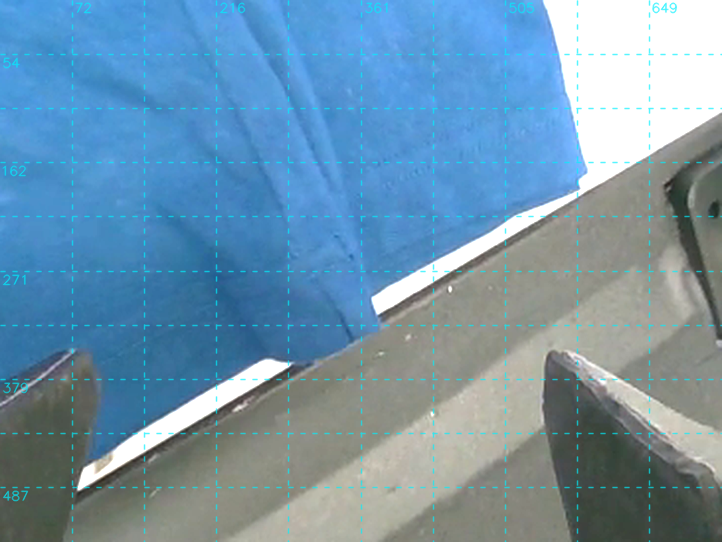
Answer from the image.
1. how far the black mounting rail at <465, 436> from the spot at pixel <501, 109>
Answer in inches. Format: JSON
{"value_in": 4.0}
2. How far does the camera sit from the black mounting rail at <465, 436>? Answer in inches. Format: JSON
{"value_in": 9.7}
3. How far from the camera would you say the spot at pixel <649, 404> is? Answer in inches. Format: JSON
{"value_in": 4.5}
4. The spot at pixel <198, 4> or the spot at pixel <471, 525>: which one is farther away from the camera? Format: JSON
{"value": "spot at pixel <471, 525>"}
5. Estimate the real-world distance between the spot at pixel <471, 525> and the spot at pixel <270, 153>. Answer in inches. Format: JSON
{"value_in": 5.6}
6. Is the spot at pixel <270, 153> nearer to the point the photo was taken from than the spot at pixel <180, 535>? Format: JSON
{"value": true}
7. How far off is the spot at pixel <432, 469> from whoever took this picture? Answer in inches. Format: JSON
{"value_in": 9.6}
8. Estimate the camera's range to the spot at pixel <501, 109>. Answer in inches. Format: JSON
{"value_in": 9.1}
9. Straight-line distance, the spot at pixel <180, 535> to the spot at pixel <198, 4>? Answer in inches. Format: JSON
{"value_in": 5.5}
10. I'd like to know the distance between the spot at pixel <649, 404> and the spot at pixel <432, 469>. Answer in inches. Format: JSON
{"value_in": 5.4}
